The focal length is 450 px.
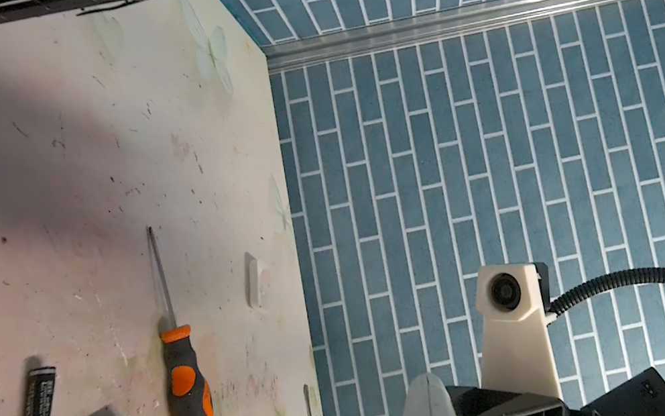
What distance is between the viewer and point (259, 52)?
0.737 metres

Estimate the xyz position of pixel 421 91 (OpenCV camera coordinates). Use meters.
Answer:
(0.162, -0.189, 0.781)

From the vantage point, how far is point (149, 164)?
400 mm

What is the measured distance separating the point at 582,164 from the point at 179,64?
61.1 centimetres

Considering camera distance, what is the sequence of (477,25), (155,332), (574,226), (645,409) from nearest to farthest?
1. (645,409)
2. (155,332)
3. (574,226)
4. (477,25)

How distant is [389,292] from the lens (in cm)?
76.3

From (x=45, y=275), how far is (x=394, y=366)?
574 mm

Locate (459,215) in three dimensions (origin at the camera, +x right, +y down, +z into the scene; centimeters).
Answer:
(22.1, 1.5, 74.4)

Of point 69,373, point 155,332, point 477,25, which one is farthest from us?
point 477,25

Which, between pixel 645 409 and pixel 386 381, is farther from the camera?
pixel 386 381

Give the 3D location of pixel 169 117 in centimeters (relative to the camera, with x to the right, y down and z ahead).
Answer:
(-13.8, -7.5, 44.6)

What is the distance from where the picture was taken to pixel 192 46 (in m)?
0.520

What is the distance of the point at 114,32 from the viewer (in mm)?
394

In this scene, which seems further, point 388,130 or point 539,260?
point 388,130

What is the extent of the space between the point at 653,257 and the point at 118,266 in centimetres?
74.7

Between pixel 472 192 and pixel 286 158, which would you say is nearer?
pixel 472 192

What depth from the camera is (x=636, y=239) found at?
2.187ft

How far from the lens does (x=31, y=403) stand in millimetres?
256

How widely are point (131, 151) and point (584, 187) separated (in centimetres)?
65.4

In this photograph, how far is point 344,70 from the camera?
0.819 meters

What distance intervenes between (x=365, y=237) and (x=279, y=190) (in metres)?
0.169

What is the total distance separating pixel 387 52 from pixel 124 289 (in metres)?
0.602

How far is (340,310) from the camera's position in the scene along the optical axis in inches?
30.78
